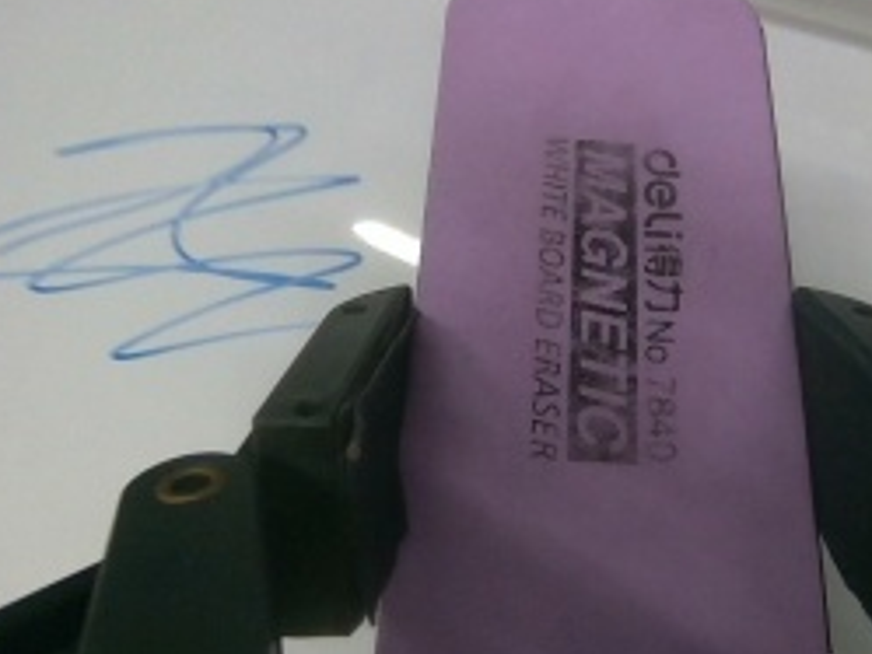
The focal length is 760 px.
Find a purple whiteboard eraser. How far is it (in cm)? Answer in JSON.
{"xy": [604, 596], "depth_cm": 8.2}
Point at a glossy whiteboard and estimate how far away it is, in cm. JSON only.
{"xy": [110, 89], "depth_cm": 23.0}
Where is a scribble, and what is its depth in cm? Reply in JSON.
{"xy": [106, 243], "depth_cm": 20.1}
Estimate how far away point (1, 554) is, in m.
0.164
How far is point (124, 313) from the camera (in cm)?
18.9
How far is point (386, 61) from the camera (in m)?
0.218
